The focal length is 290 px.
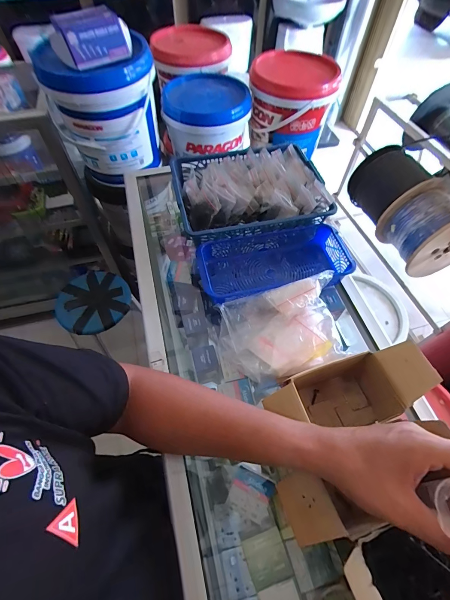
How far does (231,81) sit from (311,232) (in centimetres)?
84.0

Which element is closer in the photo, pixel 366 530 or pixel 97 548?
pixel 97 548

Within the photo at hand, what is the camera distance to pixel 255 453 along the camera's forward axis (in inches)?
12.31

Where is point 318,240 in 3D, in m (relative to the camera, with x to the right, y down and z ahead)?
(0.188, -0.119, 0.591)

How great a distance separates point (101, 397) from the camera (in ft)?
1.026

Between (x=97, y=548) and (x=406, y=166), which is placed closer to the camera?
(x=97, y=548)

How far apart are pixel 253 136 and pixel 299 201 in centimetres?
68.3

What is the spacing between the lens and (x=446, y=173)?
4.239ft

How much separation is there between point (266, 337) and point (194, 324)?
0.250 metres

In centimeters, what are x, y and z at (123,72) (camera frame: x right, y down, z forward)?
(-24.6, -55.4, 71.5)

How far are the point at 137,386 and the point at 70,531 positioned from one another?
6.33 inches

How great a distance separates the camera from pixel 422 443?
245 millimetres

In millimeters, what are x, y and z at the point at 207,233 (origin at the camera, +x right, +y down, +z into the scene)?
(-31, -118, 518)

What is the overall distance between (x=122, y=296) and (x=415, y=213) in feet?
4.232

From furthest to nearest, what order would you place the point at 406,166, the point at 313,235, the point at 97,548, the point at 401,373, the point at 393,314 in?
1. the point at 406,166
2. the point at 393,314
3. the point at 313,235
4. the point at 401,373
5. the point at 97,548

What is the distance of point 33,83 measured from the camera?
6.084 ft

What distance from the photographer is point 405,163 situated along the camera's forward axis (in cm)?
139.7

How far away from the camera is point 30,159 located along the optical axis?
2160 millimetres

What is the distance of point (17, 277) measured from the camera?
1.560 m

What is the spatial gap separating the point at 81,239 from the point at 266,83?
107.2 cm

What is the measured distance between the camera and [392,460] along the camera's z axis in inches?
9.73

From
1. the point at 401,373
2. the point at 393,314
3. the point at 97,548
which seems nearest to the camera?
the point at 97,548

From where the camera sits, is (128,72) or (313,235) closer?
(313,235)
